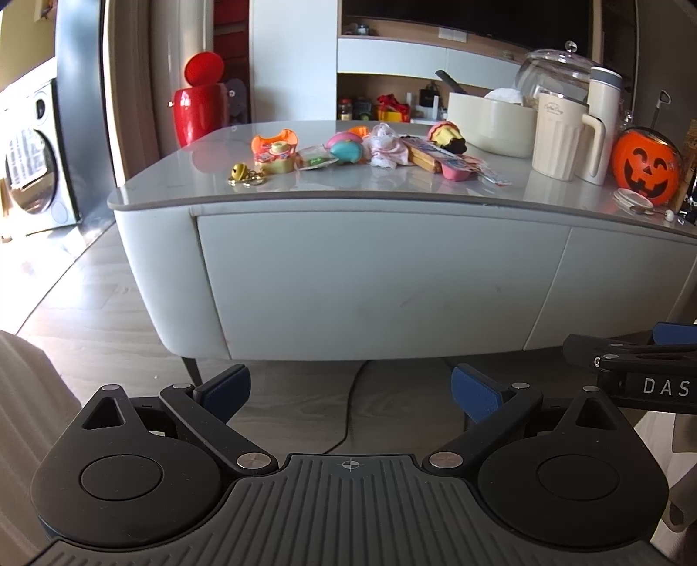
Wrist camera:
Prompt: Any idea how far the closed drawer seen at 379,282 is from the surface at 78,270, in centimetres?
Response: 115.3 centimetres

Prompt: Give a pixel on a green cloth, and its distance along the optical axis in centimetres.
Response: Green cloth not visible

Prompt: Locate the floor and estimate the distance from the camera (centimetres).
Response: 87,304, 73.7 centimetres

